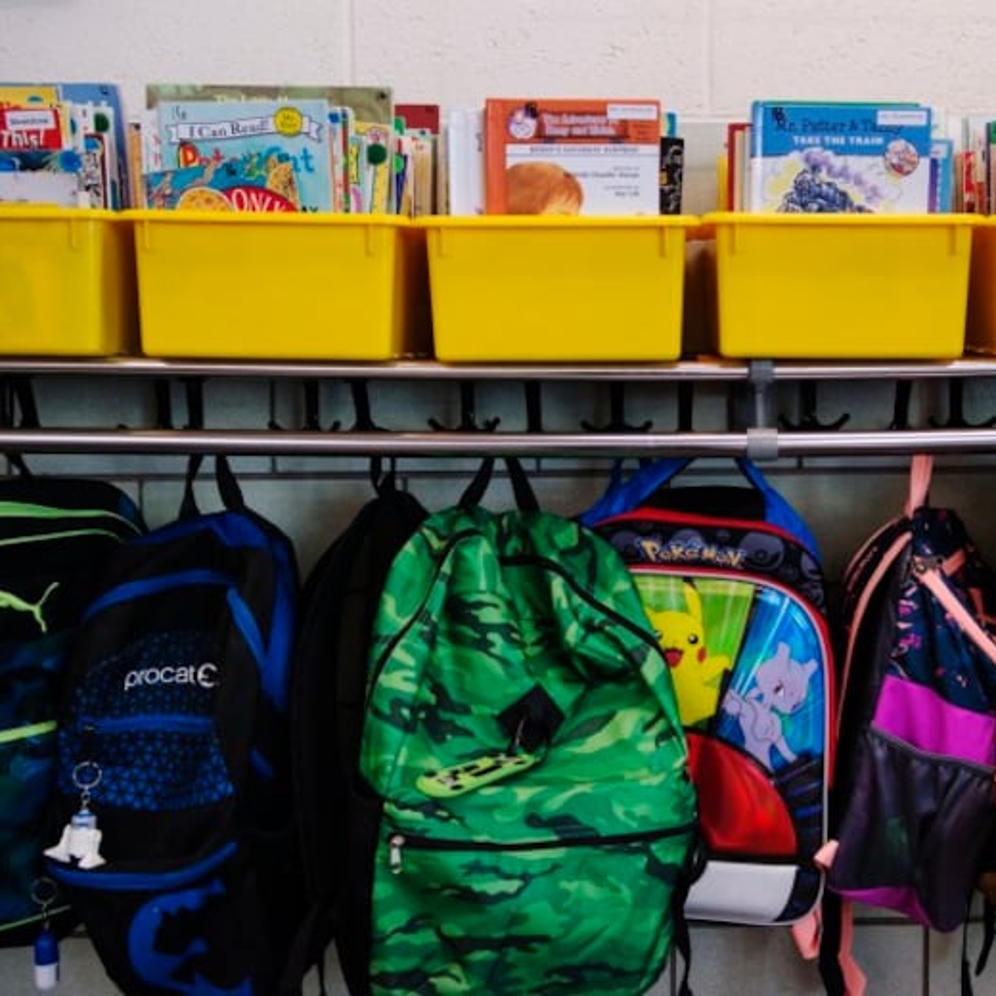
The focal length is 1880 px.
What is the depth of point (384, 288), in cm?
185.9
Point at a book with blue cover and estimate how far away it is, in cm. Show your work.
Location: (845, 159)
Endpoints: (749, 152), (950, 165)
Size in pixels = sqrt((950 - 749)^2 + (165 - 152)^2) = 201 px
True size: about 20.0 cm
Depth = focal length * true size / size in pixels = 1880 * 20.0 / 201 = 187.1 cm
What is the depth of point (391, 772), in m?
1.872
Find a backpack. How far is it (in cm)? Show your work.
Location: (339, 732)
Endpoints: (301, 989), (374, 468)
Size in pixels = sqrt((374 - 301)^2 + (989 - 468)^2) = 526 px
True size: about 54.3 cm
Depth = focal length * true size / size in pixels = 1880 * 54.3 / 526 = 194.1 cm
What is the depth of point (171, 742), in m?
1.900
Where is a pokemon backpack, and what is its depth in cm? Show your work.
Location: (738, 675)
Endpoints: (684, 460), (788, 920)
Size in pixels = sqrt((788 - 684)^2 + (920 - 460)^2) = 472 px
True size: about 49.4 cm
Depth = focal length * true size / size in pixels = 1880 * 49.4 / 472 = 196.8 cm
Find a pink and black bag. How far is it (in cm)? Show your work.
Location: (920, 713)
Endpoints: (908, 916), (931, 460)
Size in pixels = sqrt((931 - 908)^2 + (916 - 460)^2) = 457 px
True size: about 47.7 cm
Depth = focal length * true size / size in pixels = 1880 * 47.7 / 457 = 196.2 cm
